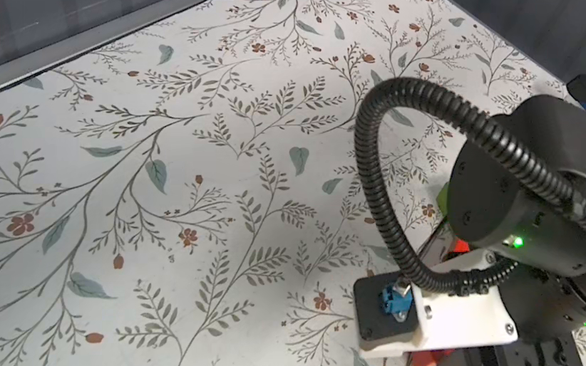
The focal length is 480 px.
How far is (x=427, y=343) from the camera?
0.247m

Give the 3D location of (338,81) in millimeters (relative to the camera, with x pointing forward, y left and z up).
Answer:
(533, -52, 106)

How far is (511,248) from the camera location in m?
0.186

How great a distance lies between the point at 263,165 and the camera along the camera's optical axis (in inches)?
17.99

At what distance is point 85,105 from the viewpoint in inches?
18.14

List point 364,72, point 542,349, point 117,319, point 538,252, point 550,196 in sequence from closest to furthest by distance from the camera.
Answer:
point 550,196, point 538,252, point 542,349, point 117,319, point 364,72

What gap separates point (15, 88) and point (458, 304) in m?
0.393

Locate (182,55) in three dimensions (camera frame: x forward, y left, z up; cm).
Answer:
(51.2, 10.4, 12.1)

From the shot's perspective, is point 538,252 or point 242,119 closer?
point 538,252

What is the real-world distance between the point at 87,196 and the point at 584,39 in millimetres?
653

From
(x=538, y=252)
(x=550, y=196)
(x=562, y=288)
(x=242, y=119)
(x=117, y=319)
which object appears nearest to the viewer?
(x=550, y=196)

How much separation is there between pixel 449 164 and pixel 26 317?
1.192 ft

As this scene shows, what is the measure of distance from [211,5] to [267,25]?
0.206 feet

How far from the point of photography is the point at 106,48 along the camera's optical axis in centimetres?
50.1

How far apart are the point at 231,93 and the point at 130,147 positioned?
0.337 ft

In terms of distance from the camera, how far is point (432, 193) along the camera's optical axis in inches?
18.50

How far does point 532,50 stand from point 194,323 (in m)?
0.622

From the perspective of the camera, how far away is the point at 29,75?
46.9 cm

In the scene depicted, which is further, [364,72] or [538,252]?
[364,72]

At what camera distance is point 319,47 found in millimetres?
558

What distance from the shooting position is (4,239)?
15.41 inches

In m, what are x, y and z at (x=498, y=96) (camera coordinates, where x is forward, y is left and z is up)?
(0.577, -0.267, 0.104)
